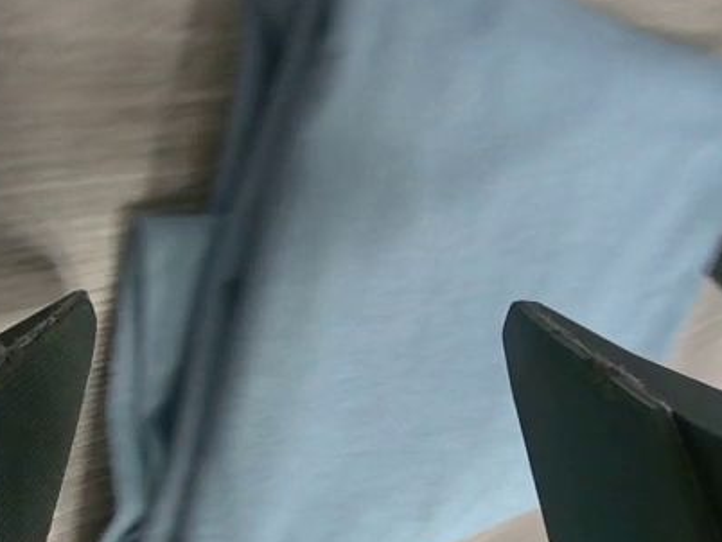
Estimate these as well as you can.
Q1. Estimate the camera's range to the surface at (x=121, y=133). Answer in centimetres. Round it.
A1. about 14cm

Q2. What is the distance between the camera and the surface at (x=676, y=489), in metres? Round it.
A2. about 0.08m

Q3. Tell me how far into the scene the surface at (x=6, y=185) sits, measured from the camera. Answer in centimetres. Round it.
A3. about 13cm

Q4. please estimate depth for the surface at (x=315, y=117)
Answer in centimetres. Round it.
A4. about 15cm

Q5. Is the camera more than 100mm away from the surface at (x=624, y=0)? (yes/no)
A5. yes

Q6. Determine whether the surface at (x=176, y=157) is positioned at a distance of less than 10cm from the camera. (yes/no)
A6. no

